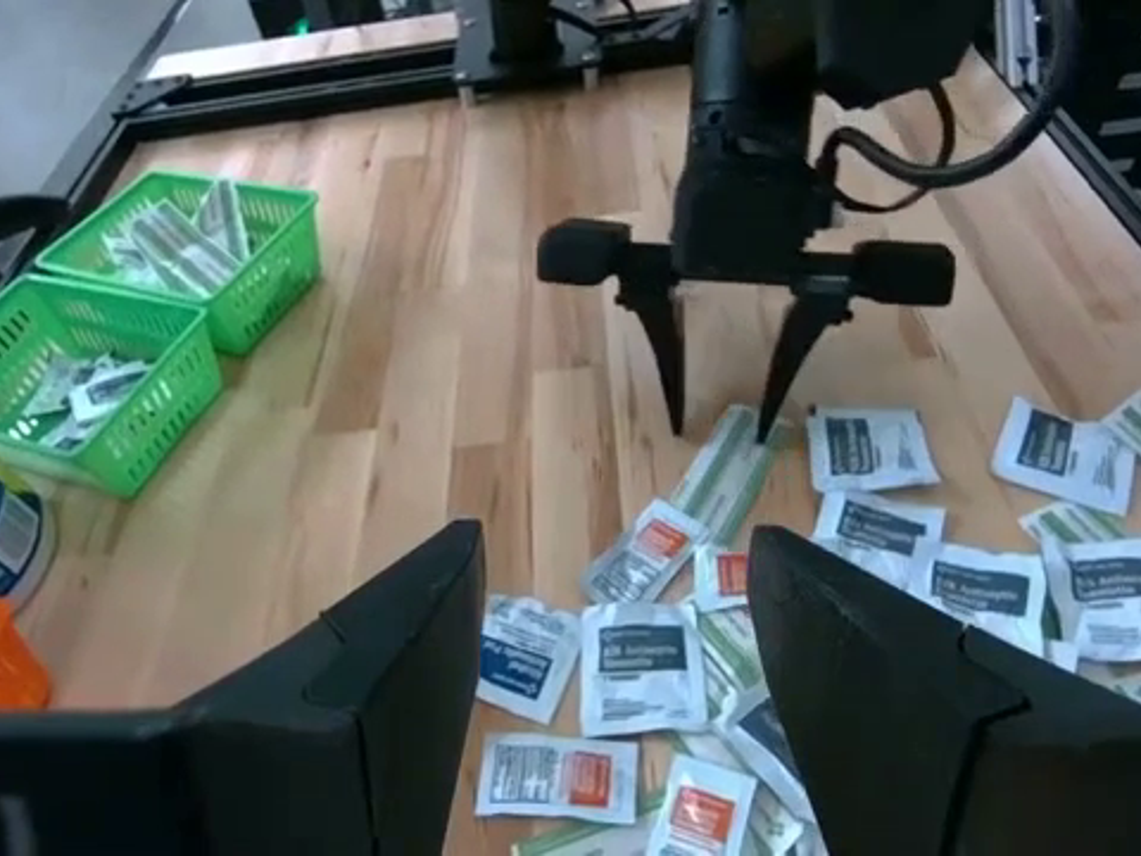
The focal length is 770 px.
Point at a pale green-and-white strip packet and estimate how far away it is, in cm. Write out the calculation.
Position in the image: (716, 491)
Opposite edges: (699, 452), (761, 487)
Size in pixels = √((761 - 699)² + (487 - 452)²) = 71 px
True size ≈ 3.5 cm
Depth = focal length × true size / size in pixels = 770 × 3.5 / 71 = 38.0 cm
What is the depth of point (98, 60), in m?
3.16
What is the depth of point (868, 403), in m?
0.40
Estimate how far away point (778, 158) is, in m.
0.32
